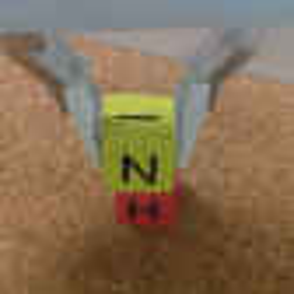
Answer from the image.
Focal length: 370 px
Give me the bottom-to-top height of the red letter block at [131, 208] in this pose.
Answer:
Approx. 32mm
